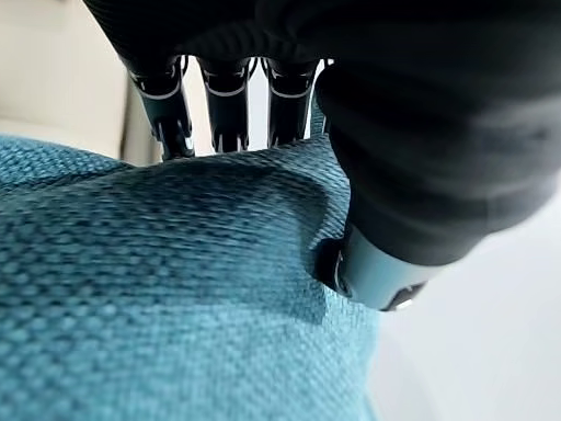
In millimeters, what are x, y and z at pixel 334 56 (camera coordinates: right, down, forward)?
(10, -28, 63)

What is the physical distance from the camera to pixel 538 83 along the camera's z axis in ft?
0.16

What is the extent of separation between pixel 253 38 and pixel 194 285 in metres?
0.07

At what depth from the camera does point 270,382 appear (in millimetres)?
72

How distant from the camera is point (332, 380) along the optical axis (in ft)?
0.28

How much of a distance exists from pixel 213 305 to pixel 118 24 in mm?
78

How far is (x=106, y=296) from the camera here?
0.06 metres

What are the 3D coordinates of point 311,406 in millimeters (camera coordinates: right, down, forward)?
(7, 44, 77)

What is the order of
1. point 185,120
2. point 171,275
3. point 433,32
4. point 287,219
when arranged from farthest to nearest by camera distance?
point 185,120
point 287,219
point 171,275
point 433,32

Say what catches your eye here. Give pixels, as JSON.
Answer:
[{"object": "cloth", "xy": [140, 291]}]

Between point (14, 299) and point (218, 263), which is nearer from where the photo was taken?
point (14, 299)

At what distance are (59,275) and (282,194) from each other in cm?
5.7

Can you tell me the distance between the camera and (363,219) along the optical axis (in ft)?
0.26

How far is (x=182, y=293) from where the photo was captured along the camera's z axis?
2.74 inches

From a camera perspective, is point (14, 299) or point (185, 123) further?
point (185, 123)

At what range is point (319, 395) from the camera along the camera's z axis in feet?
0.26

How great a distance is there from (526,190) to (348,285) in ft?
0.16

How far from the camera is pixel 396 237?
0.08 metres
